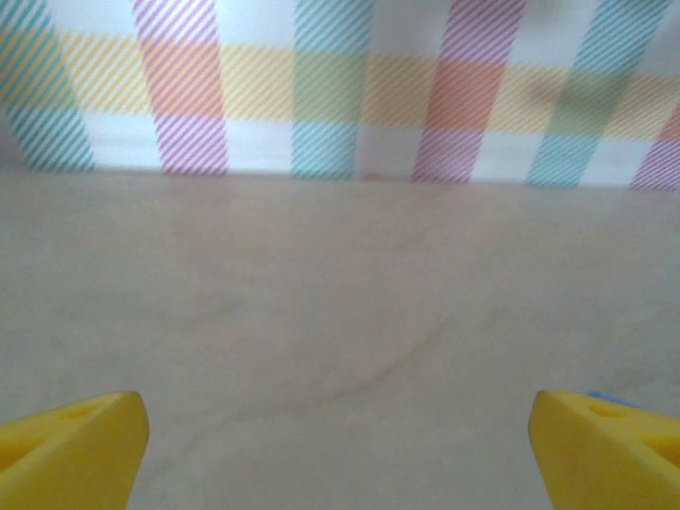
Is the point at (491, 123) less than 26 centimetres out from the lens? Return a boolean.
false

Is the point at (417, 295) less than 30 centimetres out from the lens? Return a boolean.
false

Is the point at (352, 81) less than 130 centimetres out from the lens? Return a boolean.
true

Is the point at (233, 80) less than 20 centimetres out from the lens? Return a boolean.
false

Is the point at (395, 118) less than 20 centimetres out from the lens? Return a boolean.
false

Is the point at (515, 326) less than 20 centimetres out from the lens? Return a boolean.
false

